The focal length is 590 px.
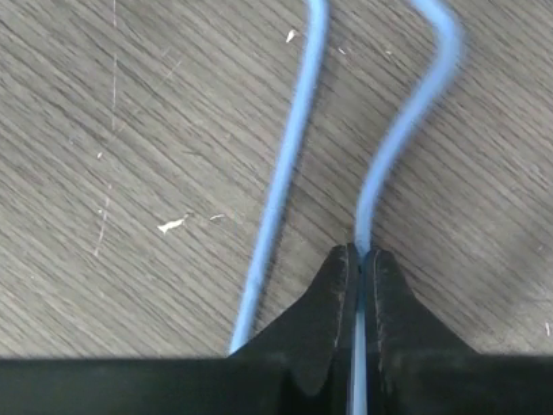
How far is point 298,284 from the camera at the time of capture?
0.154 meters

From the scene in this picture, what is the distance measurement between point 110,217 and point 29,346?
0.043 meters

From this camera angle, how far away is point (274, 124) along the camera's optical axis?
0.491 ft

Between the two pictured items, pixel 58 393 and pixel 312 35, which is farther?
pixel 312 35

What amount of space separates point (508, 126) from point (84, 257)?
4.53 inches

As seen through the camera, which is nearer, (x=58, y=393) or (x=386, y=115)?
(x=58, y=393)

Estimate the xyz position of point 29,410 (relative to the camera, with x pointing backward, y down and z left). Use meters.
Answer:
(-0.035, 0.011, 0.013)

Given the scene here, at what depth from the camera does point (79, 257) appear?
0.165 m

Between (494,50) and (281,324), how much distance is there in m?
0.088

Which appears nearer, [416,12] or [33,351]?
[416,12]

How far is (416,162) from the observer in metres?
0.144

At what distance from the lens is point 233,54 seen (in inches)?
5.88

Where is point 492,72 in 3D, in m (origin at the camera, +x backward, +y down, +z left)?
(-0.137, -0.033, -0.053)

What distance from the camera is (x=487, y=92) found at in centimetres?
13.8

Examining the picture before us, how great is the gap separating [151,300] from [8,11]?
82 mm

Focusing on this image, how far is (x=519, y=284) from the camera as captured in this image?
14.3 centimetres

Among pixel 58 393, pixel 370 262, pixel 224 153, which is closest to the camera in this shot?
pixel 58 393

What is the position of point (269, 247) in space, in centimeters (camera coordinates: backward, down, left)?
(-15.3, 1.0, 0.1)

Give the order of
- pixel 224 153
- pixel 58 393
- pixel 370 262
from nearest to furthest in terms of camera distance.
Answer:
pixel 58 393 → pixel 370 262 → pixel 224 153

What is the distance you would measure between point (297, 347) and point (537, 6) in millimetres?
104

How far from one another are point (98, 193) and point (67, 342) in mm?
42

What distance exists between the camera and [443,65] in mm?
139

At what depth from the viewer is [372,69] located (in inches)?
5.63
